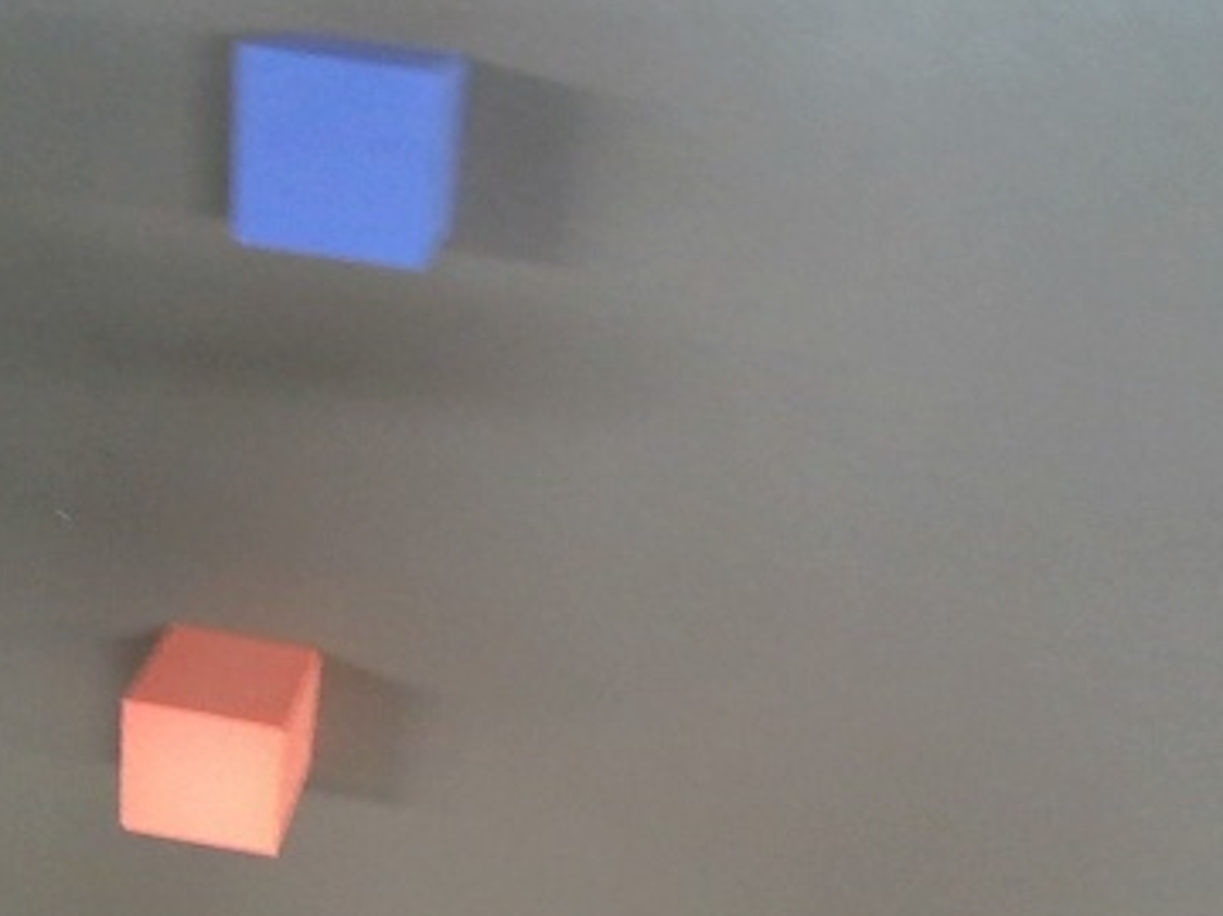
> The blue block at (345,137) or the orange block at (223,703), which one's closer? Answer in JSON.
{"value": "blue block"}
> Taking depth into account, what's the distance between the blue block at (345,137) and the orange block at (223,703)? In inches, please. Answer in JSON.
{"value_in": 8.7}
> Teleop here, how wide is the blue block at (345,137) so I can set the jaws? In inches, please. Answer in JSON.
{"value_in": 2.7}
